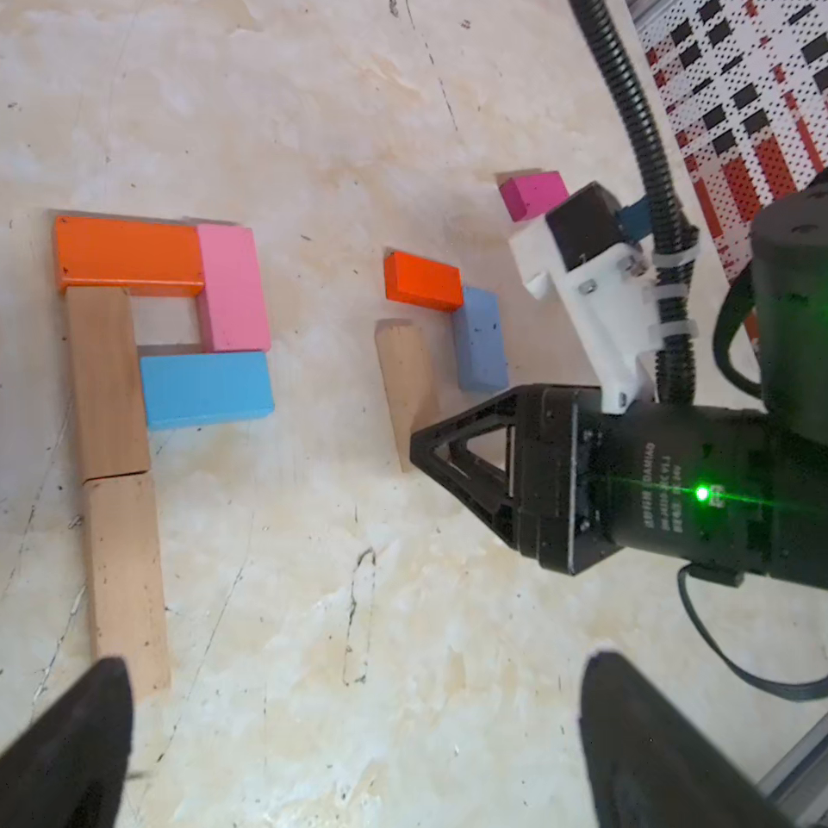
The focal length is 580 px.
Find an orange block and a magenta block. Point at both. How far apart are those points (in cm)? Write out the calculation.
Orange block: pixel (108, 252), depth ≈ 25.0 cm
Magenta block: pixel (229, 302), depth ≈ 27.3 cm
Difference in the image plane ≈ 5.0 cm
Depth difference = 27.3 - 25.0 = 2.3 cm
Straight-line distance = √(difference in the image plane² + depth difference²) = √(5.0² + 2.3²) = 5.5 cm
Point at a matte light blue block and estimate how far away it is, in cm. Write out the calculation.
Location: (195, 389)
Edge pixels: (143, 394), (270, 380)
Apparent span = √((270 - 143)² + (394 - 380)²) = 128 px
Real span ≈ 5.6 cm
Depth = focal length · real span / apparent span = 580 · 5.6 / 128 = 25.4 cm
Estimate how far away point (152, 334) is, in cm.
26.4
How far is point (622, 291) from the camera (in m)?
0.235
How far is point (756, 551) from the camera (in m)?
0.184
